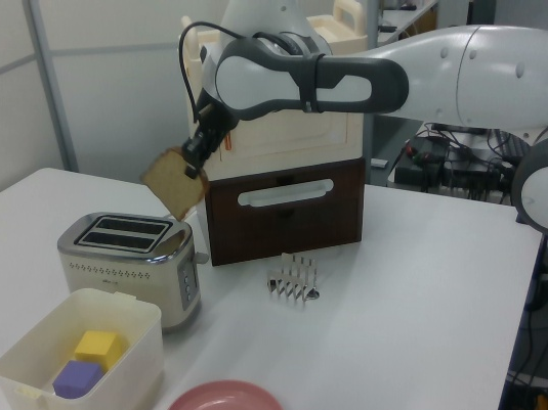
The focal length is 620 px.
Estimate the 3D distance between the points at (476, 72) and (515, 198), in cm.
13.7
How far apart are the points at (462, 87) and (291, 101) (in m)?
0.196
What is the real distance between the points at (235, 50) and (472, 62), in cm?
28.3
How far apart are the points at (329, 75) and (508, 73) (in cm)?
18.9
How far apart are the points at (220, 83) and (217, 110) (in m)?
0.157
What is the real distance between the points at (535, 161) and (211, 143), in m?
0.529
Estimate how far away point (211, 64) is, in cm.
91.9
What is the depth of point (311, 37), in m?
0.842
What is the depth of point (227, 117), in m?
0.964
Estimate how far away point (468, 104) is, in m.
0.664
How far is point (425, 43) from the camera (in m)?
0.685
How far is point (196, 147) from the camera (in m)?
0.998
